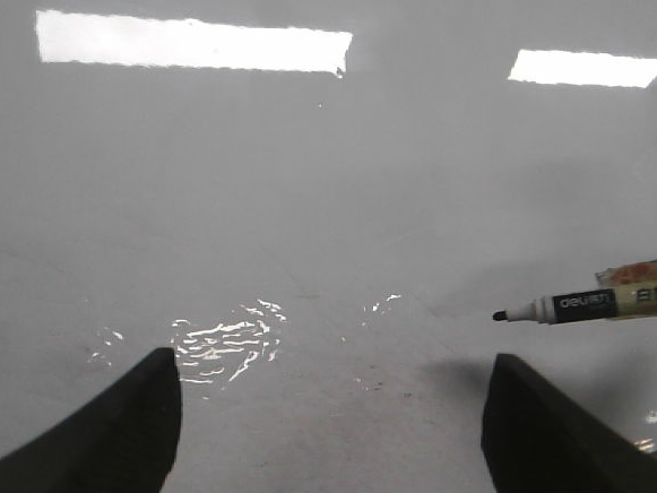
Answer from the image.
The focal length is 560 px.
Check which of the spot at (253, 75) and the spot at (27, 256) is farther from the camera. The spot at (253, 75)
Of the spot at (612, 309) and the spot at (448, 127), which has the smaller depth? The spot at (612, 309)
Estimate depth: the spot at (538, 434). 0.091 m
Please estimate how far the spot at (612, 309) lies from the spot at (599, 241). 0.145 m
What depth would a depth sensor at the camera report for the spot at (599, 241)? 0.388 m
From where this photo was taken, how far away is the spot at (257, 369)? 0.282 m
